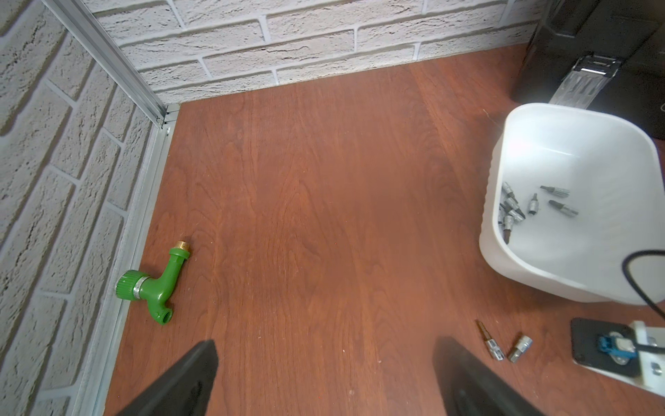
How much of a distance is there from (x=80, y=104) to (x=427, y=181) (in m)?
0.59

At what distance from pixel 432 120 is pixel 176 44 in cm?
51.7

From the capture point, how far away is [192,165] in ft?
1.47

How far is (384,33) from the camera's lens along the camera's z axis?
0.49 metres

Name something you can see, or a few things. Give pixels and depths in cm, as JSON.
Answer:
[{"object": "green plastic tap fitting", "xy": [158, 284], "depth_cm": 32.6}]

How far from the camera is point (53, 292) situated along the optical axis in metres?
0.32

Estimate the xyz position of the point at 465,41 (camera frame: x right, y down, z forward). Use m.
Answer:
(0.305, -0.356, 0.516)

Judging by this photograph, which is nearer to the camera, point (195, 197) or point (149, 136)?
point (195, 197)

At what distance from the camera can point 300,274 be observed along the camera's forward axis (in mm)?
335

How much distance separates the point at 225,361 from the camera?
29.7 centimetres

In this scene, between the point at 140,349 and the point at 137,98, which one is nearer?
the point at 140,349

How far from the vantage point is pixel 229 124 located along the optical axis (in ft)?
1.60

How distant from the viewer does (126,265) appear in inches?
15.52

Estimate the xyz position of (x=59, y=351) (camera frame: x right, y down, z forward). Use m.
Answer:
(-0.374, 0.180, 0.323)

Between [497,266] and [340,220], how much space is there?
213 mm

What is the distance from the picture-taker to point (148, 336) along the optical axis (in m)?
0.32

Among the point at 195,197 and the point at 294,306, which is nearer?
the point at 294,306

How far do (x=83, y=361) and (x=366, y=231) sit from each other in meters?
0.46
